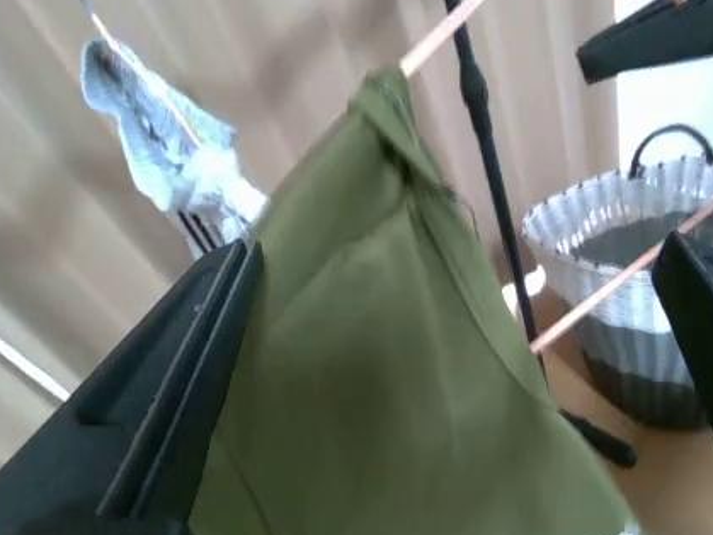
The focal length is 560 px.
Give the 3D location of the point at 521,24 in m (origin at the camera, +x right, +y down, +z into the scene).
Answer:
(0.299, -0.441, 0.978)

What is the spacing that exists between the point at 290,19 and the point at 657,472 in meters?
1.035

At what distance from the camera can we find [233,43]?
2.246ft

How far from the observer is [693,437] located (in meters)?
1.020

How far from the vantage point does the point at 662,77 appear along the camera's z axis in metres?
1.207

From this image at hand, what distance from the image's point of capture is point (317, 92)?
2.548 ft

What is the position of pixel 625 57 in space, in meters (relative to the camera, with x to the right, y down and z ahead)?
(0.109, -0.086, 0.215)

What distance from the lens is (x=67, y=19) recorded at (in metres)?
0.579

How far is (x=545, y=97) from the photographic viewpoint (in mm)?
1096

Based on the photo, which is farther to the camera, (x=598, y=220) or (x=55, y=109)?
(x=598, y=220)

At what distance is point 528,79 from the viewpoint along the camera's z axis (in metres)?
1.041

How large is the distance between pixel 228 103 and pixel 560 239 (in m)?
0.596

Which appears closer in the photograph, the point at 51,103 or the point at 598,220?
the point at 51,103

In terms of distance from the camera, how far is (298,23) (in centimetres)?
72.5

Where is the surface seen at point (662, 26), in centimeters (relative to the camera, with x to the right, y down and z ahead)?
(12.2, -9.7, 20.9)

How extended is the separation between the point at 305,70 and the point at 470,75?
27.0 centimetres

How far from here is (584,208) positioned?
0.947 metres

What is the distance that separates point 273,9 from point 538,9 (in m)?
0.550

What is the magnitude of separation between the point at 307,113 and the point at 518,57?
0.465 m

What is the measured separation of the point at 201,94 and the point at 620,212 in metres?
0.732
